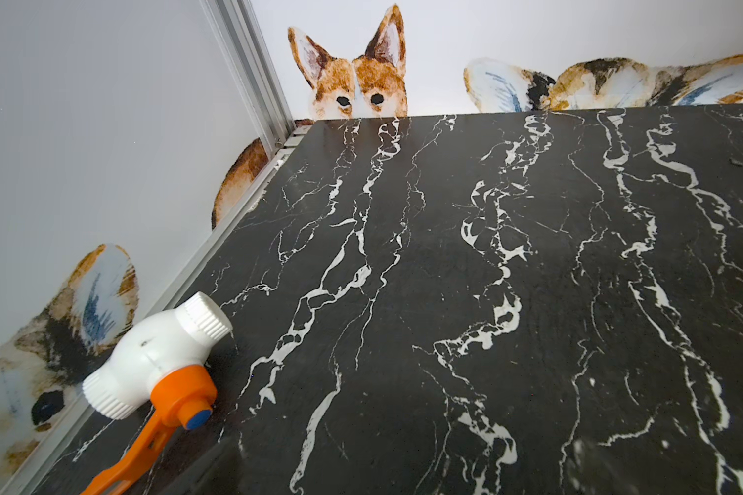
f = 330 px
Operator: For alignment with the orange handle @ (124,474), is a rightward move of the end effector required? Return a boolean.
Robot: False
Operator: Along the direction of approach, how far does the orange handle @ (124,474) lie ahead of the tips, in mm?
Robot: It's 38 millimetres.
